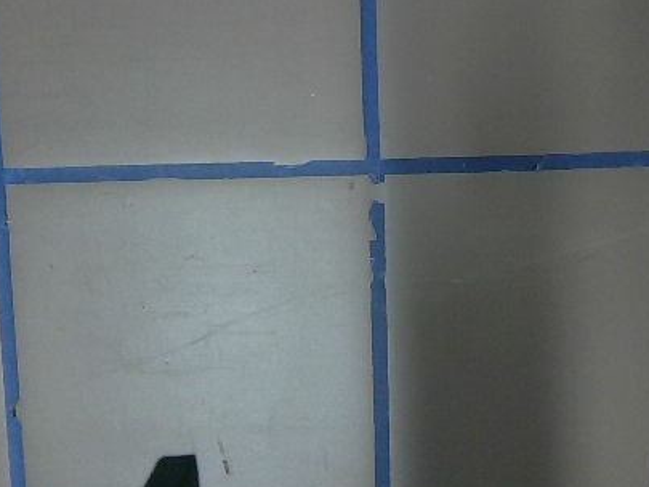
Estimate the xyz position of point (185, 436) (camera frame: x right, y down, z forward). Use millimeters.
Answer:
(-91, 126, 502)

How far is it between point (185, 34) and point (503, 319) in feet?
0.89

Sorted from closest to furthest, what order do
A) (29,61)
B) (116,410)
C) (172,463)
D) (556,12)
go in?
(172,463) < (556,12) < (29,61) < (116,410)

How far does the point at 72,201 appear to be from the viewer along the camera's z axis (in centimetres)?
48.3

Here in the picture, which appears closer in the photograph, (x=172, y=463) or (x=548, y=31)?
(x=172, y=463)

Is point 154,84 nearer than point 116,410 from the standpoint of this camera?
Yes

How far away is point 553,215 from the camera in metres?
0.46

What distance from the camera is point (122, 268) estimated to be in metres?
0.49

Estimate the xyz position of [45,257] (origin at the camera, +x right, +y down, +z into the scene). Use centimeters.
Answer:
(-17.9, 0.8, 49.0)

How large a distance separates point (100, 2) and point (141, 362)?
0.23 meters

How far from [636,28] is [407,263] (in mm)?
203

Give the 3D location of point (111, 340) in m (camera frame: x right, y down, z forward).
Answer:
(-0.138, 0.063, 0.495)

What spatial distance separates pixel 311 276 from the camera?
479mm

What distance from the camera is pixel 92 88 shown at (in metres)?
0.47

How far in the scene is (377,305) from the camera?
479 mm

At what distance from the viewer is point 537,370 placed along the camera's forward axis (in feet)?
1.57

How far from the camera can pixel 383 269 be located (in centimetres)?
47.5

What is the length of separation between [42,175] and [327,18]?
0.21 meters

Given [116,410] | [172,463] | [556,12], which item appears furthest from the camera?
[116,410]

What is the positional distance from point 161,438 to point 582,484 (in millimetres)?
278

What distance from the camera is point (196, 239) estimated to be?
0.48 metres

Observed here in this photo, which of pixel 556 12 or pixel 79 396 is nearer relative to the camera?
pixel 556 12

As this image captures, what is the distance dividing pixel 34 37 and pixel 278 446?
303mm
